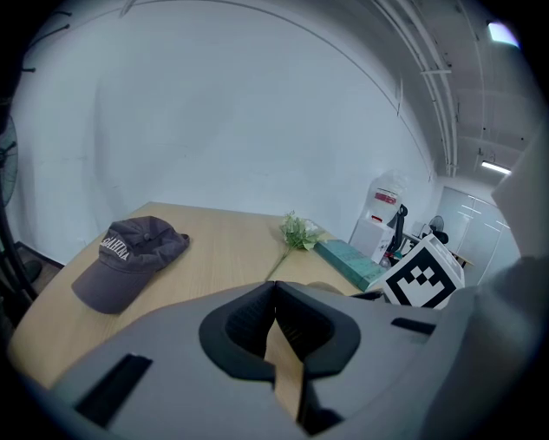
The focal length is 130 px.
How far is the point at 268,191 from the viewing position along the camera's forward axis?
2.681 feet

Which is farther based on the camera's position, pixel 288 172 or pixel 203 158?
pixel 288 172

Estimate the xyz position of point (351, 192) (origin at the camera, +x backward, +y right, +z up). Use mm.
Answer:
(-1082, 704, 253)

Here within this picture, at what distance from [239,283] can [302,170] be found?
783mm

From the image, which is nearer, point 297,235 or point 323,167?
point 297,235

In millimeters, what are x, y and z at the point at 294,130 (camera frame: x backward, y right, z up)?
(-722, 124, 560)

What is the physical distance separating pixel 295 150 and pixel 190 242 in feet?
2.514

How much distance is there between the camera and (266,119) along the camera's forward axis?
645mm

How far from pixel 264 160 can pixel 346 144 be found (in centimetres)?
69.8

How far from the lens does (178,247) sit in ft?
0.985

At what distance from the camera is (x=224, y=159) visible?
2.160 ft

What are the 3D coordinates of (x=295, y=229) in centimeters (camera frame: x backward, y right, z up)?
(-49.9, 8.0, -3.7)

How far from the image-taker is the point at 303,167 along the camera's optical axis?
83.6cm

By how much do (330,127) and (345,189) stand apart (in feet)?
1.733

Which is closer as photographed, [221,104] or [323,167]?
[221,104]

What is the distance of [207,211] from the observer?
26.26 inches

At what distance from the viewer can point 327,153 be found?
2.808 ft

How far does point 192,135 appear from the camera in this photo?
0.552 m

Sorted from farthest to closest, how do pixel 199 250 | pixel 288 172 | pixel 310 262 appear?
pixel 288 172 → pixel 310 262 → pixel 199 250

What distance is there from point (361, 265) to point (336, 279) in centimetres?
12.0

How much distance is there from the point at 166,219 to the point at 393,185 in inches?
66.27

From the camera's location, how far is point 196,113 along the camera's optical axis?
0.511m

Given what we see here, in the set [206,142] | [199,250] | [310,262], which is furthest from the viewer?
[206,142]
